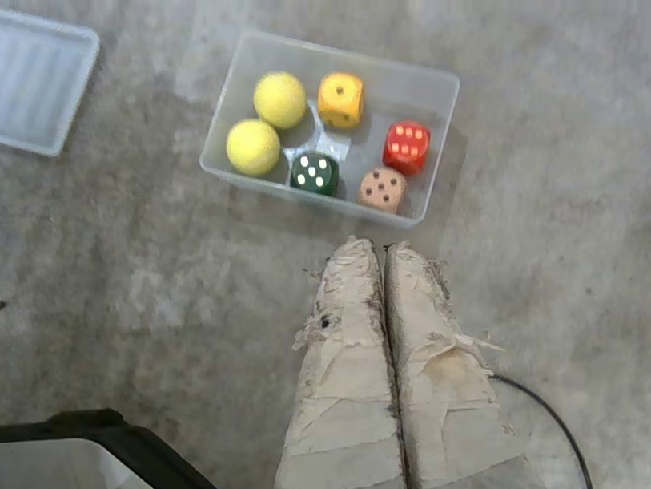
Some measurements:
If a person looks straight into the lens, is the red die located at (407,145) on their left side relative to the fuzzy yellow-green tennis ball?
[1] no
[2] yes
2
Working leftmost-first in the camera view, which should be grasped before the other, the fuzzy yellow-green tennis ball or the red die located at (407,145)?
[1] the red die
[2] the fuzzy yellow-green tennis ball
2
